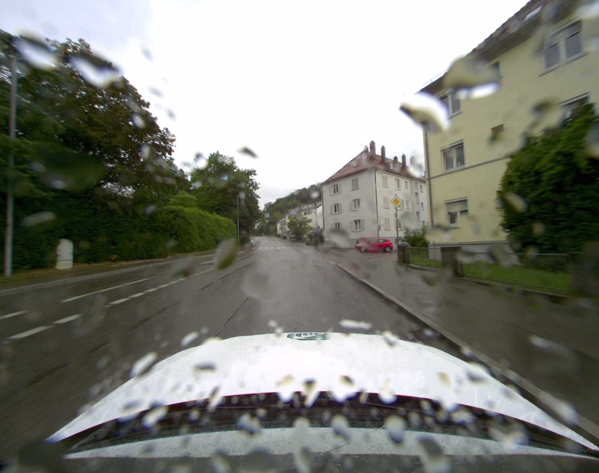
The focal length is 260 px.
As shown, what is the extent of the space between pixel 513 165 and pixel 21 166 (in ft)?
53.2

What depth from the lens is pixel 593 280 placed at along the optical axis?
4.00 metres

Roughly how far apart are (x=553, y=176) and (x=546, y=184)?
0.27 metres

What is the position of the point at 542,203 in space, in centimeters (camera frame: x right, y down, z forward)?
(637, -86, 660)

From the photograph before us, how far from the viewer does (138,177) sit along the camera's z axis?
15.1 meters

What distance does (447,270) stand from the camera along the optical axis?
791cm

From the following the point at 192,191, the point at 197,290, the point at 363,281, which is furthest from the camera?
the point at 192,191

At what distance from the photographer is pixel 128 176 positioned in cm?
1350

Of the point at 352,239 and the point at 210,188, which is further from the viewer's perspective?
the point at 210,188

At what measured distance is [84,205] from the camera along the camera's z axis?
1289cm

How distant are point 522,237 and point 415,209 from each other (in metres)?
31.2

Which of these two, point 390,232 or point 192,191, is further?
point 192,191

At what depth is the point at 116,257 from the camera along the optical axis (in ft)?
47.6

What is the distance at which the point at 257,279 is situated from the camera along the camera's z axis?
381 inches

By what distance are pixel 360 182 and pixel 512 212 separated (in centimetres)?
2657

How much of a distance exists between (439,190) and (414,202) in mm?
24158

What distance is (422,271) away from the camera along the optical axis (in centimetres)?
886

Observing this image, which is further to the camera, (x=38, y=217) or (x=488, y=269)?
(x=38, y=217)

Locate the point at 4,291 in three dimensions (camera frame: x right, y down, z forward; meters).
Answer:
(-8.53, 1.55, 7.56)

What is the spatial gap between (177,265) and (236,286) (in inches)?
331

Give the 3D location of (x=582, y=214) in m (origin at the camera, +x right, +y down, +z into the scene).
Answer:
(6.70, -0.52, 5.95)

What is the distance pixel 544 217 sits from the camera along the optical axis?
22.0 ft

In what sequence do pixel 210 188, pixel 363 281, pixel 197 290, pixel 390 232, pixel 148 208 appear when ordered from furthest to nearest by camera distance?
pixel 210 188 → pixel 390 232 → pixel 148 208 → pixel 363 281 → pixel 197 290
